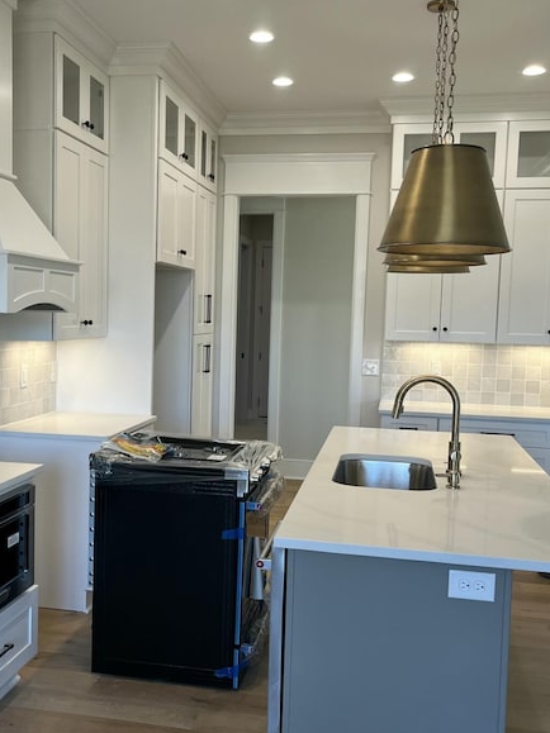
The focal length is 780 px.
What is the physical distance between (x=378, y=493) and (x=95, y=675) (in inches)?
57.7

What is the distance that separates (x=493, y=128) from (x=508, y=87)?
0.29 meters

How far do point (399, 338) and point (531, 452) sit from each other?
1.16 meters

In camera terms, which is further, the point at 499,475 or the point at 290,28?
the point at 290,28

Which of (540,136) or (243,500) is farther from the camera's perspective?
(540,136)

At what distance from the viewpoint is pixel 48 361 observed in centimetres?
443

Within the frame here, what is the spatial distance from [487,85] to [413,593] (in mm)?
3905

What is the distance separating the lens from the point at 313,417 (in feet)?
23.1

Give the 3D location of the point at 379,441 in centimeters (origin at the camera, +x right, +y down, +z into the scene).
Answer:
(48, 35, 365)

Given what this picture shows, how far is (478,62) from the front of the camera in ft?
15.1

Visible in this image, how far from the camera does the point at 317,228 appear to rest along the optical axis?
275 inches

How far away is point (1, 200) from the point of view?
3284mm

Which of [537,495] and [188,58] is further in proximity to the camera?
[188,58]

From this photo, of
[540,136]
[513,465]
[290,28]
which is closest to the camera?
[513,465]

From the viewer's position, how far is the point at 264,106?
222 inches

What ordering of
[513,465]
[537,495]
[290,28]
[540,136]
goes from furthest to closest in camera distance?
[540,136] → [290,28] → [513,465] → [537,495]

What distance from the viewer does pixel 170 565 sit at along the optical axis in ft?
10.0

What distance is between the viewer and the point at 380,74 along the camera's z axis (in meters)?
4.79

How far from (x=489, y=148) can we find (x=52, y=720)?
14.4ft

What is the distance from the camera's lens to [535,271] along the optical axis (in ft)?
17.6

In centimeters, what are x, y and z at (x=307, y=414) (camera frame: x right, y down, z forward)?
(29, 44, 706)

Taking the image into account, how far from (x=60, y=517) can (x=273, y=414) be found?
3.44m

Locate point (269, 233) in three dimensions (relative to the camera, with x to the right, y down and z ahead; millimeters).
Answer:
(-75, -1601, 9381)
